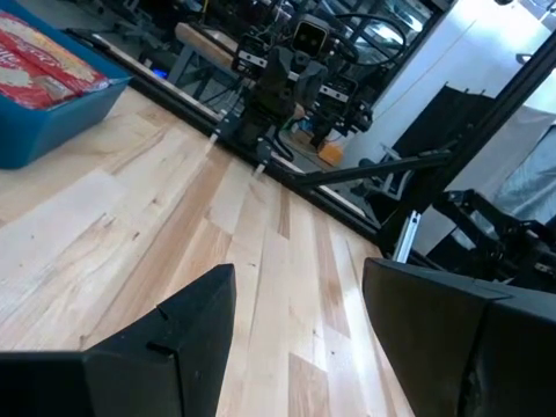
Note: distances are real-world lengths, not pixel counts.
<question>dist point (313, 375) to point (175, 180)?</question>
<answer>about 0.288 m</answer>
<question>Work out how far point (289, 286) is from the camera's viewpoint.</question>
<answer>about 0.453 m</answer>
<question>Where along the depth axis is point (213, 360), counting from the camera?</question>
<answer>about 0.079 m</answer>
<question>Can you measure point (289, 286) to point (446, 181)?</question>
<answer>about 0.439 m</answer>
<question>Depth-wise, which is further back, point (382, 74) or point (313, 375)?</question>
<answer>point (382, 74)</answer>
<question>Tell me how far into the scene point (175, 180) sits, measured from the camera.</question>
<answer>about 0.484 m</answer>
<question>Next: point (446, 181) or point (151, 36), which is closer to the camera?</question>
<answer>point (446, 181)</answer>
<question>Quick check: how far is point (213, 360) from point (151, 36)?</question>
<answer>about 3.014 m</answer>
